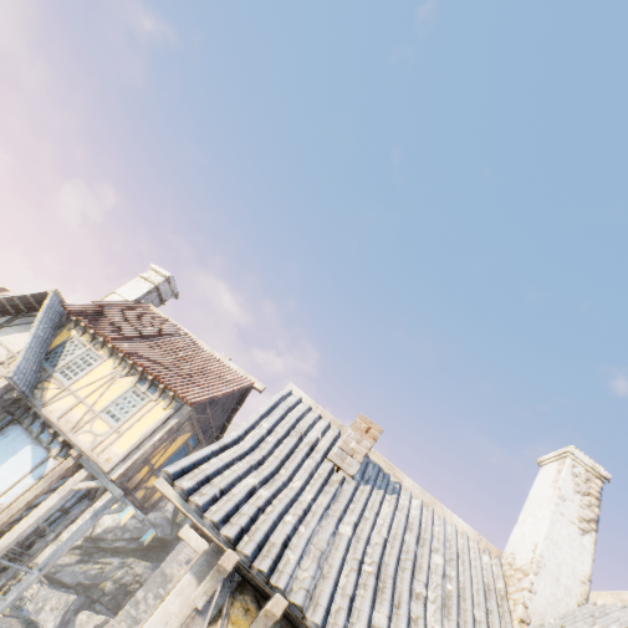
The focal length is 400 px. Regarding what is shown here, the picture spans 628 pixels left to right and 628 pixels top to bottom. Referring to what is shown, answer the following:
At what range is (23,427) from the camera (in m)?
13.1

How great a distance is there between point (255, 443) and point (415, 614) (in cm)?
301

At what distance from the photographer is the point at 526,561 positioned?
622 centimetres

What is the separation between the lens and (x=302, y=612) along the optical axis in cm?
382

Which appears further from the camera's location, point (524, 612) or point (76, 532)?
point (76, 532)

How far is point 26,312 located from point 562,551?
17.8m

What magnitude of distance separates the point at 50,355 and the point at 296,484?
12.6 m

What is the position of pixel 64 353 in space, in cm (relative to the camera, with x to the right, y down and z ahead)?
(-884, 150, 1438)

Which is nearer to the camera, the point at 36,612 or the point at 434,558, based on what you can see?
the point at 434,558

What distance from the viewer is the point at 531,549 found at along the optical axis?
20.8 feet

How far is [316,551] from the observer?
4604 mm

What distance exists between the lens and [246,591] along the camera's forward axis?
4.25 metres

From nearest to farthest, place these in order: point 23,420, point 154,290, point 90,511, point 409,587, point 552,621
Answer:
point 409,587 → point 552,621 → point 23,420 → point 154,290 → point 90,511

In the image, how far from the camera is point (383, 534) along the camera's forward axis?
5664 millimetres

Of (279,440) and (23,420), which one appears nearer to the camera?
(279,440)

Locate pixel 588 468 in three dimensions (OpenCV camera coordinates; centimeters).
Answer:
(530, 300, 734)

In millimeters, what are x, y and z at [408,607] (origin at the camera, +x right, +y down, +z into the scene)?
(1173, 3649, 4701)

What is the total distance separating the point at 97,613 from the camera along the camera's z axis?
37.2 metres

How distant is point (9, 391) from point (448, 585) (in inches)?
546

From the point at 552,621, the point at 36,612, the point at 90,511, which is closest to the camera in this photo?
the point at 552,621

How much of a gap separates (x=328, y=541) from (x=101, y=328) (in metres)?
13.1

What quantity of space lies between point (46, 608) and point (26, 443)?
3445cm

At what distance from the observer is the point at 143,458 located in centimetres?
1249
